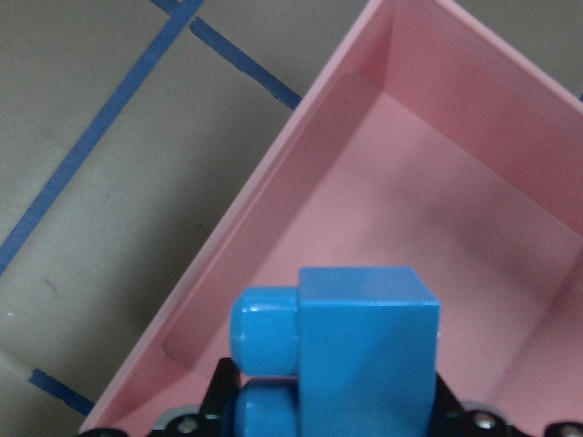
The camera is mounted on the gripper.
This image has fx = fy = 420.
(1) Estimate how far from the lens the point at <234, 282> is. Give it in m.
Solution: 0.27
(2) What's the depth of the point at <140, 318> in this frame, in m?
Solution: 0.27
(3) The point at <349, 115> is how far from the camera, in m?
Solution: 0.27
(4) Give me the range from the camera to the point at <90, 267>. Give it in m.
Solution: 0.27
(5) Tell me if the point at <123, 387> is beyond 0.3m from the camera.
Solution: No.
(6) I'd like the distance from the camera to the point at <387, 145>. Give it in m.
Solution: 0.28
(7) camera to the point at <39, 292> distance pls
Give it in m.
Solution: 0.27
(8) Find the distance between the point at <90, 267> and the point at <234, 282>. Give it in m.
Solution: 0.09
